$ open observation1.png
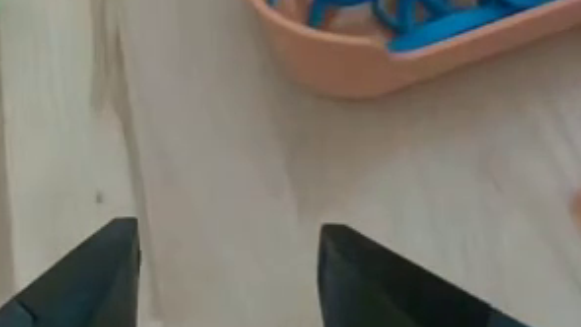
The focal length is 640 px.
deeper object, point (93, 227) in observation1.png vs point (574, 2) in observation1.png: point (93, 227) in observation1.png
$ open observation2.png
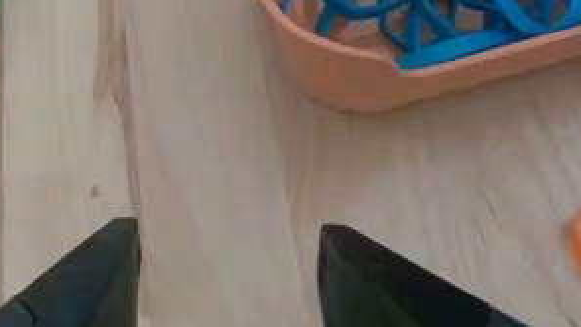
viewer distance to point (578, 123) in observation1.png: 8.0 in
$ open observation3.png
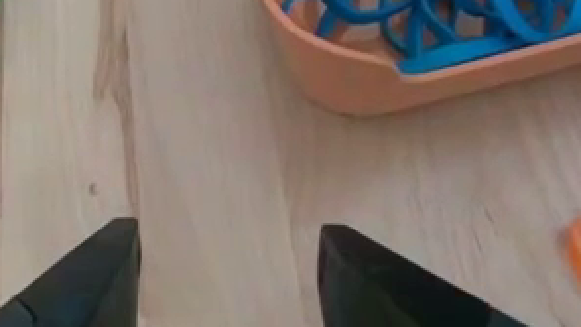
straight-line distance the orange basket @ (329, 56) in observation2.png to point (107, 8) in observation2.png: 4.2 in
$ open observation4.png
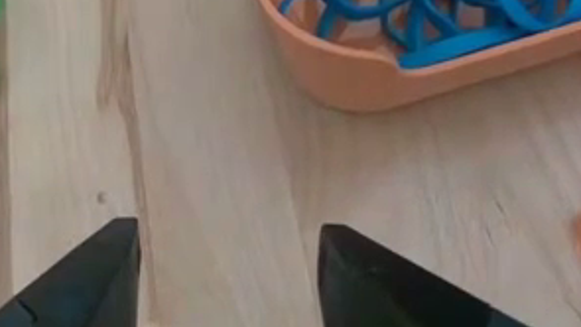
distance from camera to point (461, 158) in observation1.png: 7.9 in
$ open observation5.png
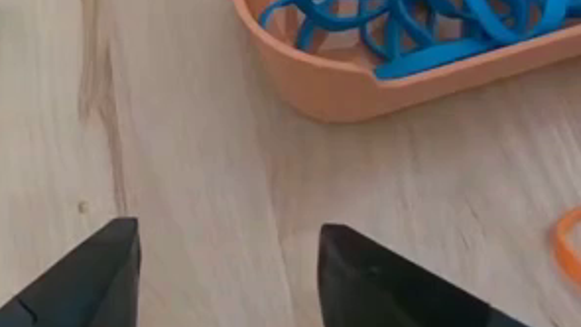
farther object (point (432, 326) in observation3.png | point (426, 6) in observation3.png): point (426, 6) in observation3.png
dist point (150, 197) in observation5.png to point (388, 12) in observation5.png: 3.8 in
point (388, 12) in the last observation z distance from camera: 8.3 in
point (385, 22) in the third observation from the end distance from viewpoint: 8.4 in
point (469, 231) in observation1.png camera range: 7.6 in
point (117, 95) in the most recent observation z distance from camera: 8.5 in
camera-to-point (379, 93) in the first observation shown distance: 7.8 in
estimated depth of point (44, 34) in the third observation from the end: 8.8 in
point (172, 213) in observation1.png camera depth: 7.9 in
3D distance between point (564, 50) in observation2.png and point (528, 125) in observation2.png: 1.1 in
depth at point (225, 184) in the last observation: 8.1 in
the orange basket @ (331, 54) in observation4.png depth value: 6.2 in
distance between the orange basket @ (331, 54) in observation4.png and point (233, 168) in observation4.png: 2.5 in
